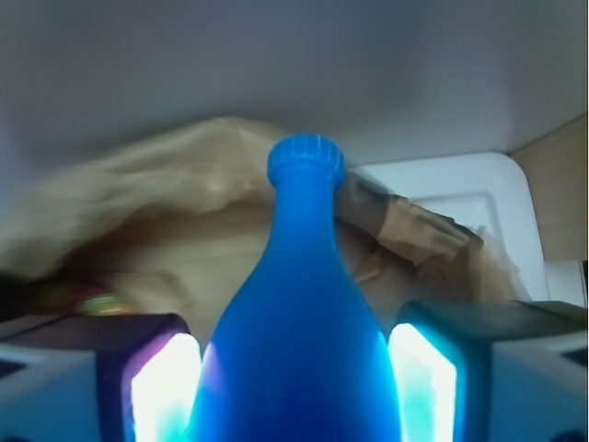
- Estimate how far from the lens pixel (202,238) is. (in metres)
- Roughly 0.194 m from the viewpoint.
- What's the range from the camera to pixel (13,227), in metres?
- 0.101 m from the camera.
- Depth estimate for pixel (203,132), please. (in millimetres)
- The depth is 103 mm.
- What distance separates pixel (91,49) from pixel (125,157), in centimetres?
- approx 3.6 cm
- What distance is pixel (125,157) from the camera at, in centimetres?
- 10.4 cm from the camera.
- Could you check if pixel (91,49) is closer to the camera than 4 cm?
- No.
